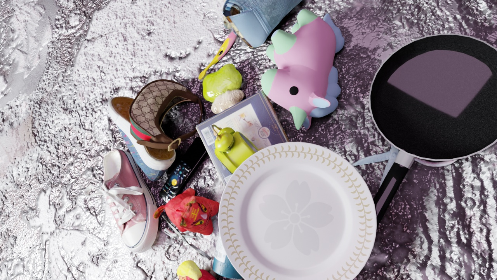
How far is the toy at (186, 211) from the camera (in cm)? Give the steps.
Endpoints: (157, 207), (211, 234)
Real span ~ 11.4 cm
Span in the image = sqrt((211 - 157)**2 + (234 - 207)**2) = 60 px
Focal length ~ 360 px
Depth = focal length * real span / span in the image = 360 * 11.4 / 60 = 68.4 cm
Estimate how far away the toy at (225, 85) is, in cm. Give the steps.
Endpoints: (204, 98), (242, 76)
Real span ~ 9.0 cm
Span in the image = sqrt((242 - 204)**2 + (98 - 76)**2) = 44 px
Depth = focal length * real span / span in the image = 360 * 9.0 / 44 = 73.6 cm
